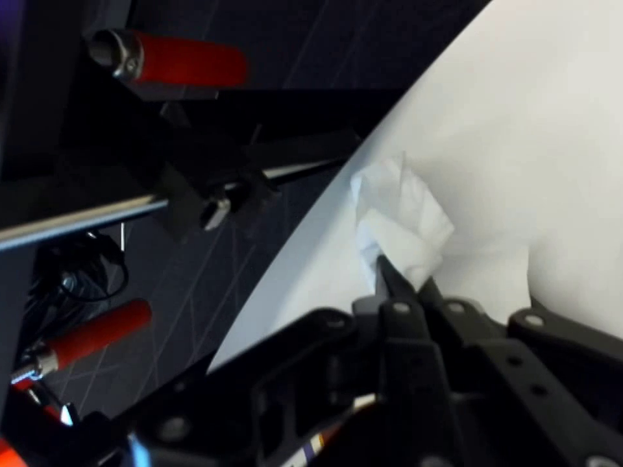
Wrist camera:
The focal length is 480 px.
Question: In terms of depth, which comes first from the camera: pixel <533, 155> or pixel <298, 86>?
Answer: Between pixel <298, 86> and pixel <533, 155>, the nearer to the camera turns out to be pixel <533, 155>.

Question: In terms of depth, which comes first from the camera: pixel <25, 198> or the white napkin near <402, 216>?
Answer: Between the white napkin near <402, 216> and pixel <25, 198>, the nearer to the camera turns out to be pixel <25, 198>.

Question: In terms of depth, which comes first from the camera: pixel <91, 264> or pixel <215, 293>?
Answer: Between pixel <215, 293> and pixel <91, 264>, the nearer to the camera turns out to be pixel <91, 264>.

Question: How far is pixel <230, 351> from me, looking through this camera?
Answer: The distance from the camera to pixel <230, 351> is 30.8 cm.

